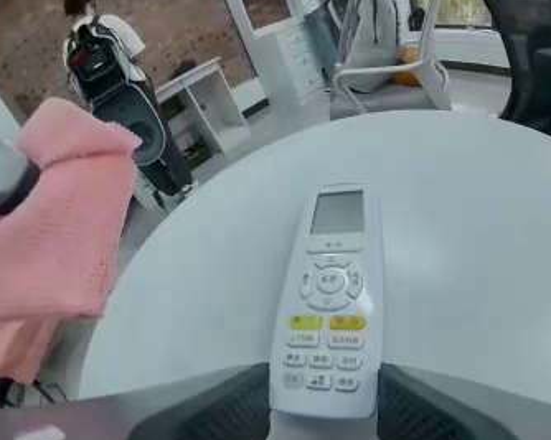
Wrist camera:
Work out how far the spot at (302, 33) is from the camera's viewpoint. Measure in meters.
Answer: Around 2.30 metres
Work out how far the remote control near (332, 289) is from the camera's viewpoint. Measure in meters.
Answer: Around 0.12 metres
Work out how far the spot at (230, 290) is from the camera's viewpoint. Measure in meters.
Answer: Around 0.19 metres
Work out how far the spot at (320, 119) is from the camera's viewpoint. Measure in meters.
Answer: Around 2.22 metres
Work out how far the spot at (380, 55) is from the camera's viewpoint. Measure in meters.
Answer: Around 0.80 metres
